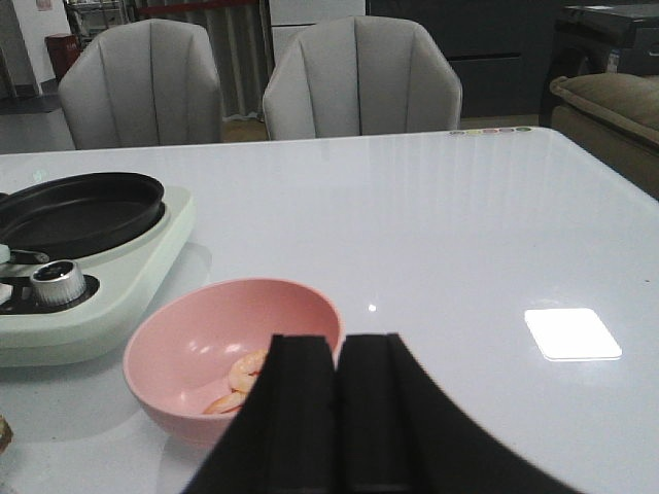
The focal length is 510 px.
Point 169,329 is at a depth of three hundred fifty-one millimetres.
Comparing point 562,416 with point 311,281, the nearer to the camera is point 562,416.
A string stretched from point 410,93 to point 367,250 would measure eight hundred fifty-one millimetres.
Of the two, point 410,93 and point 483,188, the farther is point 410,93.
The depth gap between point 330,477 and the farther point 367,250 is four hundred sixty-five millimetres.
